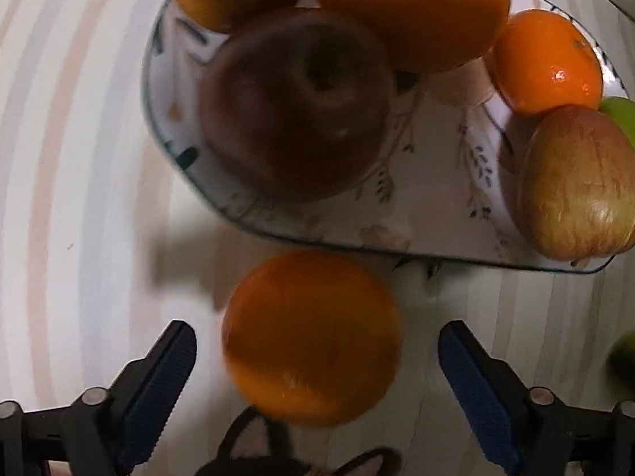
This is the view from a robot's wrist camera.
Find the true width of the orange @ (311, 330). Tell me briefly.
The orange @ (311, 330): about 2.3 inches.
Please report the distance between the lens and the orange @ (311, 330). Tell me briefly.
Close to 3.9 inches.
